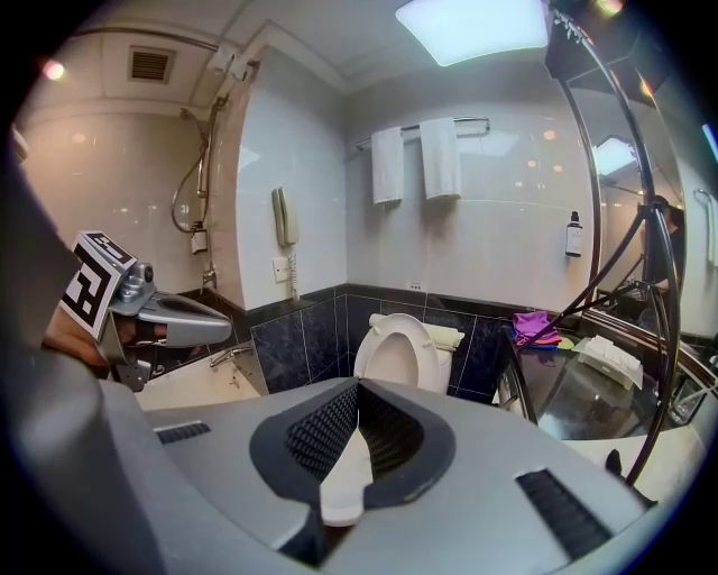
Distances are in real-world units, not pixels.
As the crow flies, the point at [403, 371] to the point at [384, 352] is 11.0 centimeters.
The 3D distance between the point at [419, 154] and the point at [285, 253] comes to 72.6 centimeters.
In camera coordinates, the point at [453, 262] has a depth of 65.5 centimeters.
